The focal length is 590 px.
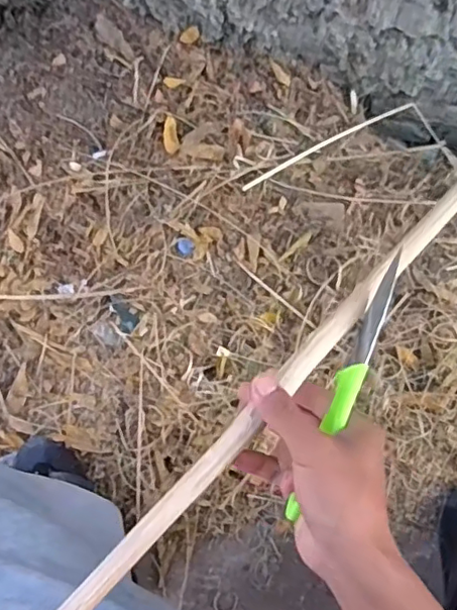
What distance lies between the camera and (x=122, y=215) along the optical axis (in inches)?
35.72

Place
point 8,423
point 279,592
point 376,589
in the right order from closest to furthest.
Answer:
point 376,589 → point 279,592 → point 8,423

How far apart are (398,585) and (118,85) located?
840 millimetres

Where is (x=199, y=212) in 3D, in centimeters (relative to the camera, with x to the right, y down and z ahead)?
(-4.1, -13.3, 91.2)

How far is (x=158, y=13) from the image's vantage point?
968 millimetres

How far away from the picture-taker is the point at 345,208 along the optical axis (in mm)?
902

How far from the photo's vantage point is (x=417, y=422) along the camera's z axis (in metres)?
0.793

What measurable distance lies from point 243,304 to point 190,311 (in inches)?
3.14

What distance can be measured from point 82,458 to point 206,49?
64.3 cm

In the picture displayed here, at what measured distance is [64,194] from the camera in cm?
92.4

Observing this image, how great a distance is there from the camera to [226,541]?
77.6 centimetres

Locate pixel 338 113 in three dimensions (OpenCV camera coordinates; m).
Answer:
(0.179, -0.301, 0.980)

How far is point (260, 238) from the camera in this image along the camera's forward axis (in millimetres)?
905

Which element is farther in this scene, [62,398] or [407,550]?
[62,398]

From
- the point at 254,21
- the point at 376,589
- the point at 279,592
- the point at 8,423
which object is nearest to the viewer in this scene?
the point at 376,589

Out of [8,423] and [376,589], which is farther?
[8,423]

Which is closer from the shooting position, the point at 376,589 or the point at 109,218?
the point at 376,589

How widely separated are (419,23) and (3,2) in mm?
633

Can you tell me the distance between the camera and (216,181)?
3.020ft

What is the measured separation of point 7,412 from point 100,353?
153mm

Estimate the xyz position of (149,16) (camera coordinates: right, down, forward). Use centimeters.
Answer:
(-11.4, -42.8, 97.4)

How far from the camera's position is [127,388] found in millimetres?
860

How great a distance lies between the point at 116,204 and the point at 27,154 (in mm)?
149
